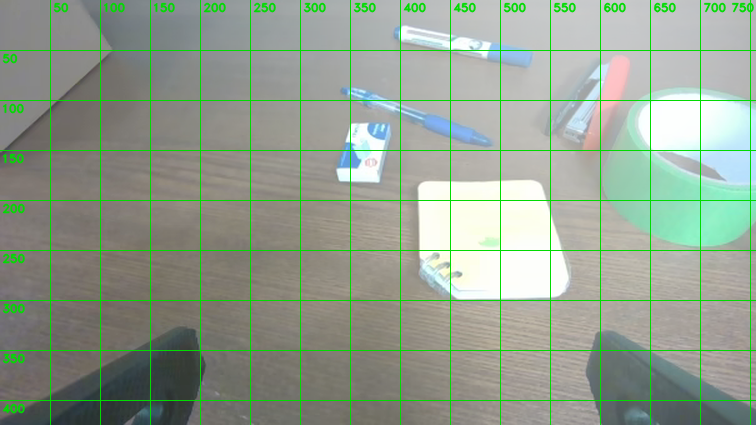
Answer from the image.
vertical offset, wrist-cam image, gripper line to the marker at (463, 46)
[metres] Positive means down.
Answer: -0.043
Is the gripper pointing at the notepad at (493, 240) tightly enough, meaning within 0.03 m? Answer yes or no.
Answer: no
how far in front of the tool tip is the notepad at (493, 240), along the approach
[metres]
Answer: 0.136
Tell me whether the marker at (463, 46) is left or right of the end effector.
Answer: right
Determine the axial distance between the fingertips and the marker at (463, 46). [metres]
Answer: 0.339
